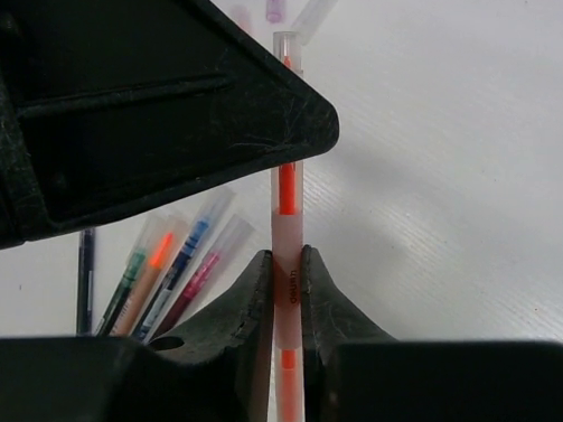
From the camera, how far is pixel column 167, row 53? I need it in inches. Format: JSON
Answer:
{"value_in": 3.9}
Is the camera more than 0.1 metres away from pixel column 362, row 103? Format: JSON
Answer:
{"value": true}
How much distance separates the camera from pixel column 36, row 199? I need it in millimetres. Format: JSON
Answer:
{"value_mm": 83}
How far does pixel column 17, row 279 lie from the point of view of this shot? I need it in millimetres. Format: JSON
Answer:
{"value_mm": 367}
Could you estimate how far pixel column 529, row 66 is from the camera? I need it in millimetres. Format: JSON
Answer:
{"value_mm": 269}
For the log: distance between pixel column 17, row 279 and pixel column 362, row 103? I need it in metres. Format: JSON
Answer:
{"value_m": 0.306}
